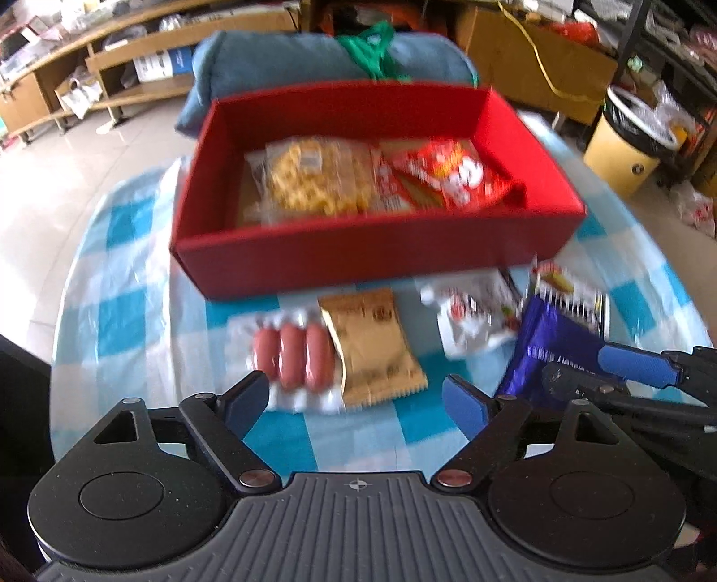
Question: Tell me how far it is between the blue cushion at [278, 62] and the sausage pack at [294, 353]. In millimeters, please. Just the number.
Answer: 292

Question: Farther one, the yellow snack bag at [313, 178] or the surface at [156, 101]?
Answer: surface at [156, 101]

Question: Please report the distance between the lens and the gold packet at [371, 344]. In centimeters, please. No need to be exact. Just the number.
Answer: 20

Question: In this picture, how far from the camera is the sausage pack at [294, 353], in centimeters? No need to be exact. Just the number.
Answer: 20

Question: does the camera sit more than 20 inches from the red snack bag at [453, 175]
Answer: no

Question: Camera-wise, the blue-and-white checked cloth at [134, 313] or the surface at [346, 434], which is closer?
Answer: surface at [346, 434]

